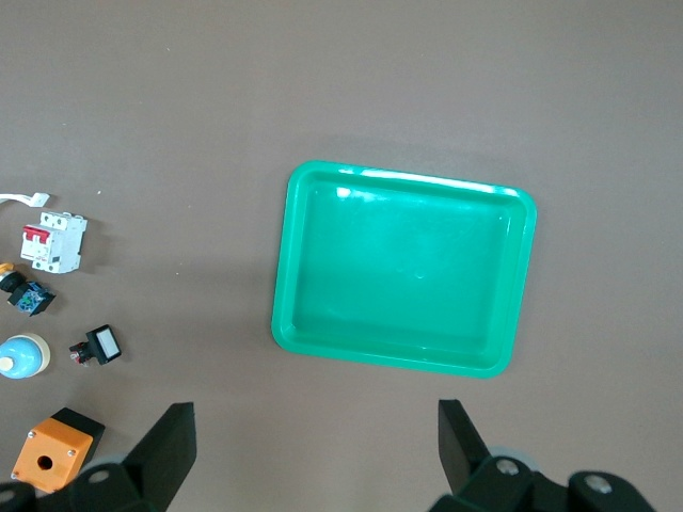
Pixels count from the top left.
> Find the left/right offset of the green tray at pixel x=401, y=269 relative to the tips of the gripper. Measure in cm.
9.6 cm right
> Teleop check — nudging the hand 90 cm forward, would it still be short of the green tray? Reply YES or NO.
NO
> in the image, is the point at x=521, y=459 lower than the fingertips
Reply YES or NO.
YES
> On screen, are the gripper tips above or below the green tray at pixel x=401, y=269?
below
